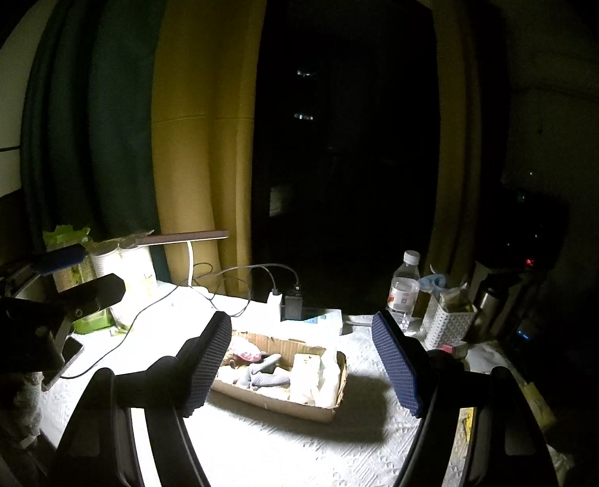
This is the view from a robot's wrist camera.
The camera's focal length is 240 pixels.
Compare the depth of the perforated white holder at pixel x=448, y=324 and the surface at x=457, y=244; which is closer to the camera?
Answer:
The perforated white holder at pixel x=448, y=324
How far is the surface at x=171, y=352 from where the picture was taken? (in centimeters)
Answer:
43.0 cm
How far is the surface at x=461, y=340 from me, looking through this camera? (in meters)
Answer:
0.451 m
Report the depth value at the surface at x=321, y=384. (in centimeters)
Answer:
34.8 cm
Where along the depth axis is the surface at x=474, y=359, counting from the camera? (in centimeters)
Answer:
38.7 cm
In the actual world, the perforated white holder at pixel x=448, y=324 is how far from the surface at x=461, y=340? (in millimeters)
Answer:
84 mm
